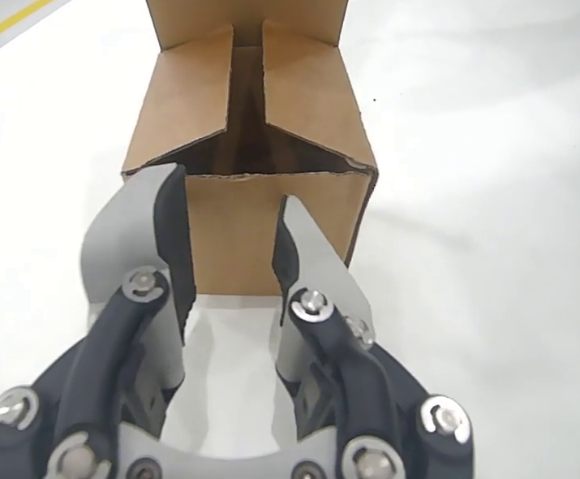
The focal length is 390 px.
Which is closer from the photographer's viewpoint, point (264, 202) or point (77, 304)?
point (264, 202)

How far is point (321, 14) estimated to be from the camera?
0.488 feet

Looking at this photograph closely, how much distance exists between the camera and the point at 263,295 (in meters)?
0.190

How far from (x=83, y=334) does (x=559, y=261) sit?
234 mm

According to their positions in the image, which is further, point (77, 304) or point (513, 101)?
point (513, 101)

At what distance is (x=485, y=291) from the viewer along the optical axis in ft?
0.648

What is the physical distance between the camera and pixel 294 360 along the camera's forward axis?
9.0 centimetres

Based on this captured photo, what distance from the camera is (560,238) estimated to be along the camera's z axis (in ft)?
0.717

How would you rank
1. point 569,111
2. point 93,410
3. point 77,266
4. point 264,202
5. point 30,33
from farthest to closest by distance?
1. point 30,33
2. point 569,111
3. point 77,266
4. point 264,202
5. point 93,410

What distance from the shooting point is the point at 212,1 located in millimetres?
138

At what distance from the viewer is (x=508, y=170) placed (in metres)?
0.247

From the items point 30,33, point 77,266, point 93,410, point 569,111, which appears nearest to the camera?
point 93,410

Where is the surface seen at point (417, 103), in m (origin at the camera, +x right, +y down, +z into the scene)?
(0.090, -0.097, 0.284)

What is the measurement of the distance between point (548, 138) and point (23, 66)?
1.338 feet

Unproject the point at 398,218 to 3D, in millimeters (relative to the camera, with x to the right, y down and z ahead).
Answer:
(58, -12, 221)

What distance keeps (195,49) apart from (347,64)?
19.4cm

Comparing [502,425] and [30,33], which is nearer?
[502,425]

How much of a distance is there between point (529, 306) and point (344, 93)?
5.21 inches

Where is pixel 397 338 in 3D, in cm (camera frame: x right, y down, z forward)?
(4.6, 4.3, 18.1)

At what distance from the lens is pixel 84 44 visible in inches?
12.52

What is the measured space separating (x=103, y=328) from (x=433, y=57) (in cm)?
33.4

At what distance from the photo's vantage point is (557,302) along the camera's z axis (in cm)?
19.6

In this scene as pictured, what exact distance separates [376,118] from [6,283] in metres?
0.249
